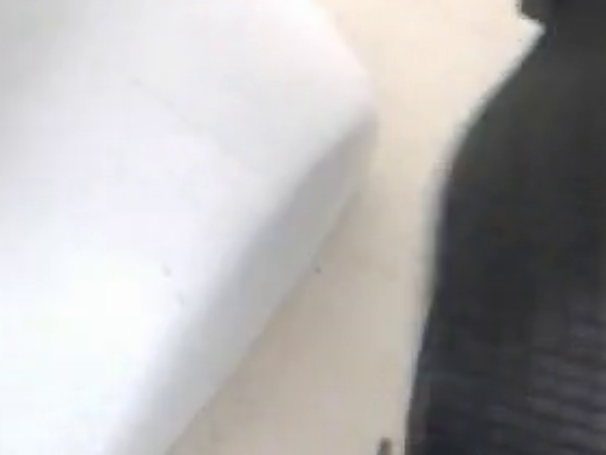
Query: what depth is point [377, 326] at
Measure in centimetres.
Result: It's 26.2 centimetres away.
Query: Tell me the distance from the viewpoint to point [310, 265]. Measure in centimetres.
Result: The depth is 26.7 centimetres.
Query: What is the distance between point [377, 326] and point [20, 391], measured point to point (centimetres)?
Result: Around 8.9 centimetres, point to point.
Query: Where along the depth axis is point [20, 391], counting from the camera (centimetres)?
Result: Roughly 20.8 centimetres from the viewpoint.
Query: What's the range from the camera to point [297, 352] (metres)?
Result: Somewhere near 0.262 metres.
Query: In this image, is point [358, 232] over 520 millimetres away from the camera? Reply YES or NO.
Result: NO
